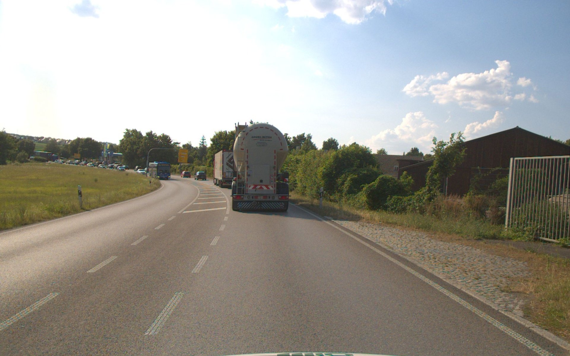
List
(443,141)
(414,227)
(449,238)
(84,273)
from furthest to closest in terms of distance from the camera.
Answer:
(443,141)
(414,227)
(449,238)
(84,273)

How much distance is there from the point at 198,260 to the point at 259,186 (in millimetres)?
11998

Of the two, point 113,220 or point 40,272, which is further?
point 113,220

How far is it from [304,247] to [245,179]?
11.5 meters

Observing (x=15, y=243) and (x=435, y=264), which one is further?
(x=15, y=243)

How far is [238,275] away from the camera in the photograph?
7.30m

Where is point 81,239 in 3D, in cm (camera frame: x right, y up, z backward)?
(-496, -146, -1142)

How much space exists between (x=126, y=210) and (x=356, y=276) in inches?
614

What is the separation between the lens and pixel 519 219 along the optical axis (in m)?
15.8

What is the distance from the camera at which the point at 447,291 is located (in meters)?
6.65

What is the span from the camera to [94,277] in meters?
7.24

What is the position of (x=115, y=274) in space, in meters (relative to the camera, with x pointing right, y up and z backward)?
(-2.70, -1.48, -7.46)

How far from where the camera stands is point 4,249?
9.89m

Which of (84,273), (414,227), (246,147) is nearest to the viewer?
(84,273)

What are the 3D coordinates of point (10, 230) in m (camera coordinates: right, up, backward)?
(-7.72, -1.47, -13.26)

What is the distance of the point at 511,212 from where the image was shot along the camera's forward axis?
16.1m

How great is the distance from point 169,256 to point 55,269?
2079mm

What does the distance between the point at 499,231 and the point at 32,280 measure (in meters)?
14.4

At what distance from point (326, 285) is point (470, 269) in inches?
123

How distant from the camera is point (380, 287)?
671 cm

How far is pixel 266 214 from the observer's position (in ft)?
63.9

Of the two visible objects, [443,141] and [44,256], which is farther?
[443,141]

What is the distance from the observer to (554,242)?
46.0 feet
